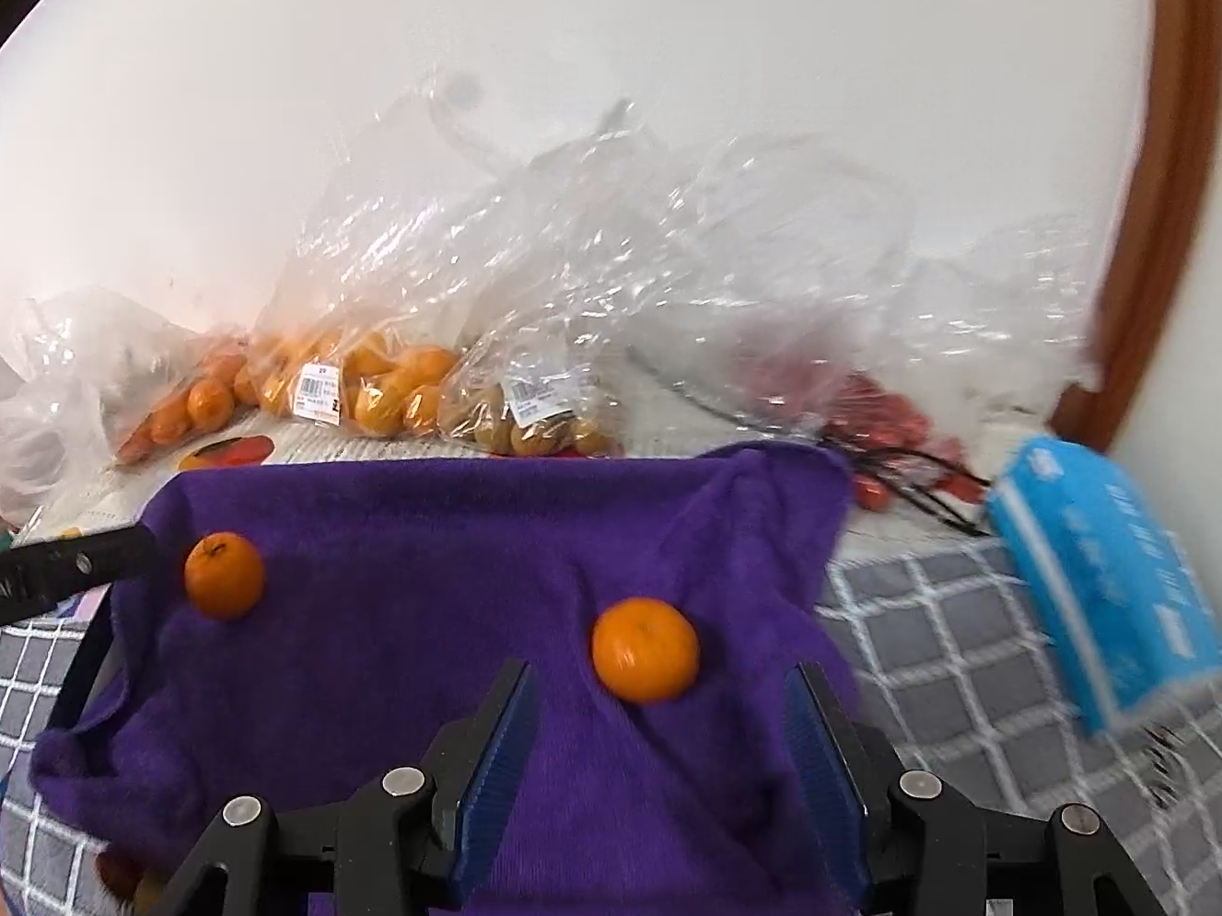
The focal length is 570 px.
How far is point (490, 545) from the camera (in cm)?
26.3
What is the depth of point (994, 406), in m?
0.362
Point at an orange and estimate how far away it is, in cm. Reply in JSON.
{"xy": [643, 643], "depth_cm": 20.2}
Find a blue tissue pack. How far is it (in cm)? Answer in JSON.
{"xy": [1123, 615], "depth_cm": 18.6}
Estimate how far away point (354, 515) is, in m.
0.262
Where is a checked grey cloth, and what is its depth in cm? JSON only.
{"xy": [945, 648], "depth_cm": 23.6}
